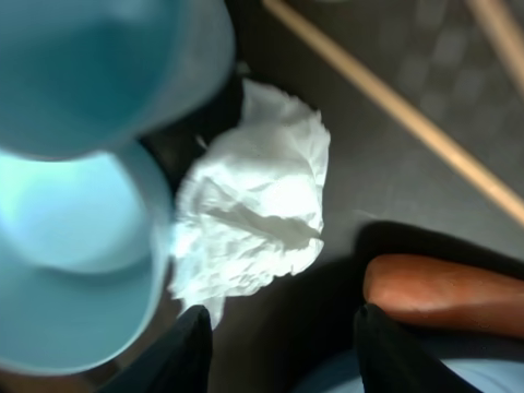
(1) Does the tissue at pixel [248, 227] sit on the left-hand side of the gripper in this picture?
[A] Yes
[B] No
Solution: A
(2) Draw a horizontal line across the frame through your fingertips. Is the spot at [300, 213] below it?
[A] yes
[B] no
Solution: B
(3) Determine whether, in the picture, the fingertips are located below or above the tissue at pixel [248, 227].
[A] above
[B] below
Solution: B
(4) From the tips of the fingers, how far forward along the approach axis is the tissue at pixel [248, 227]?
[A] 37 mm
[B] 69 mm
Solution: A
